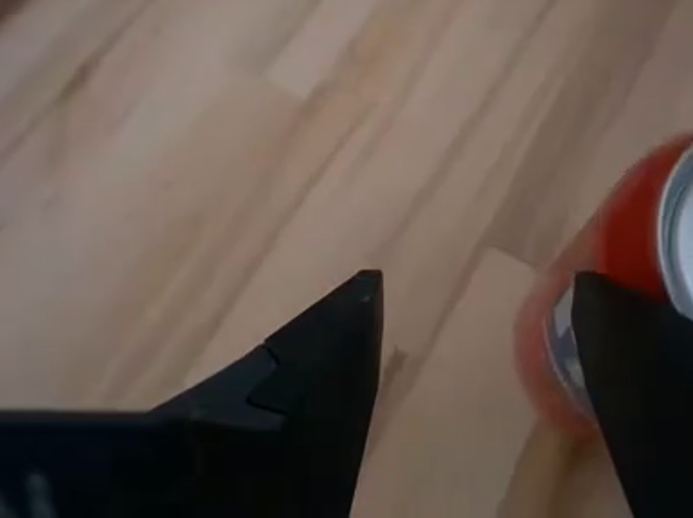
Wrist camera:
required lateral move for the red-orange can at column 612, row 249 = right
